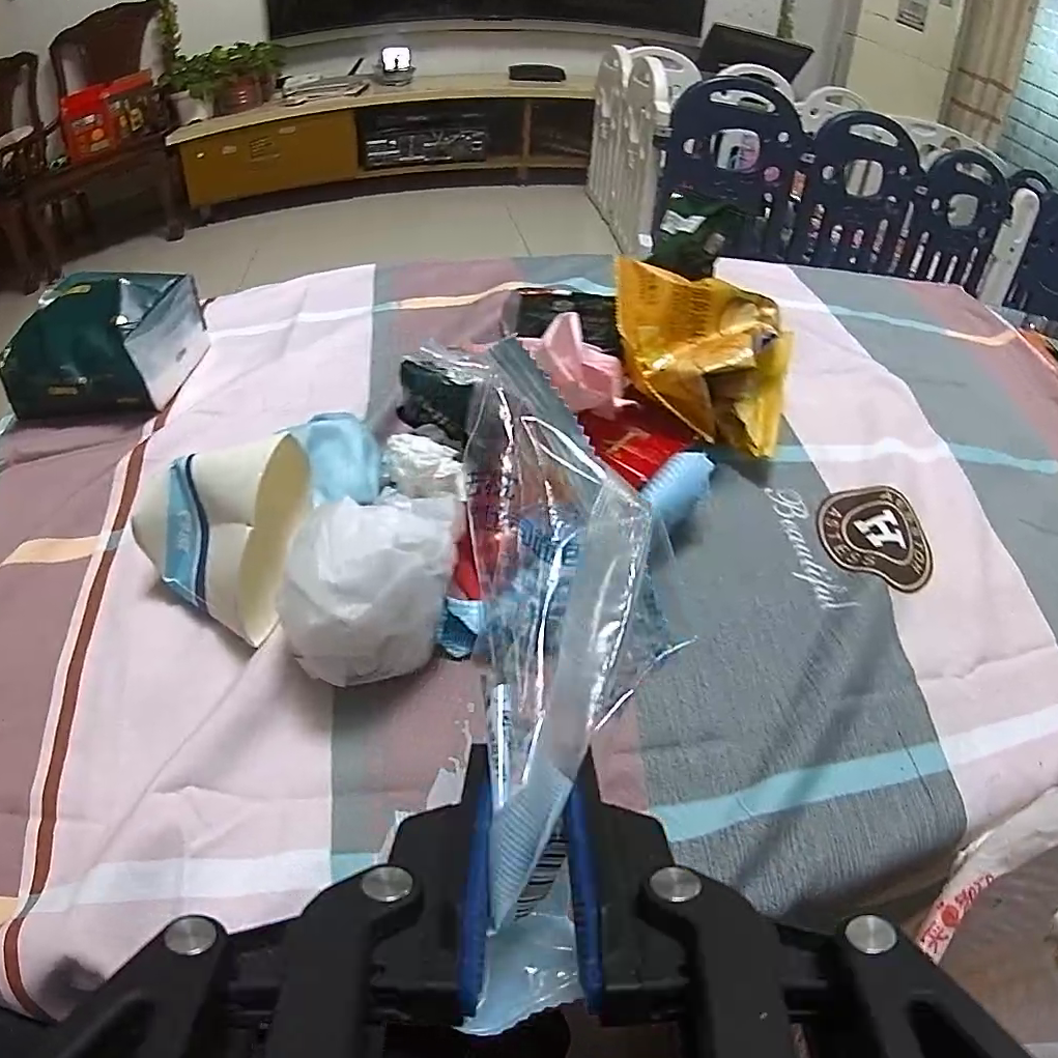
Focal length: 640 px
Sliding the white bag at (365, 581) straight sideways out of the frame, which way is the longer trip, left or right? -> right
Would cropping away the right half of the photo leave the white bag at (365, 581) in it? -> yes
